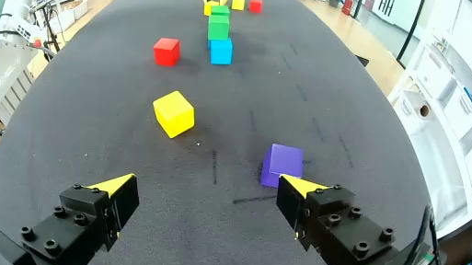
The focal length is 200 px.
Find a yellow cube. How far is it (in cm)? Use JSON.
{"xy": [175, 111], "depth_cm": 18.1}
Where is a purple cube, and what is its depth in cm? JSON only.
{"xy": [283, 159], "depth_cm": 15.1}
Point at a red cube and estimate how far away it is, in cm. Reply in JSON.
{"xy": [166, 49], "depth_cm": 25.8}
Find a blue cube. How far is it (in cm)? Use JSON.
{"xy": [222, 47], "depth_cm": 26.7}
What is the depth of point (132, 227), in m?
0.13
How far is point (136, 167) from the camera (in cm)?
17.3
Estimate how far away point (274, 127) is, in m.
0.21
